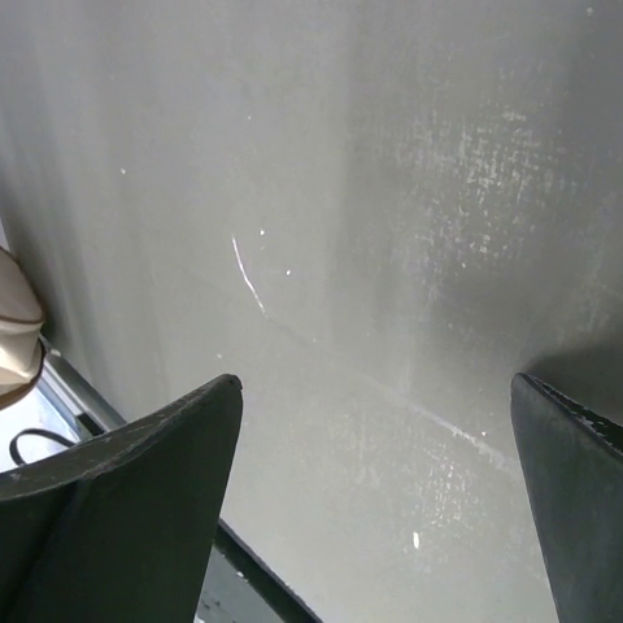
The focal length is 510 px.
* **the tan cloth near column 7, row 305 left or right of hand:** left
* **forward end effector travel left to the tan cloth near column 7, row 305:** 8.2 in
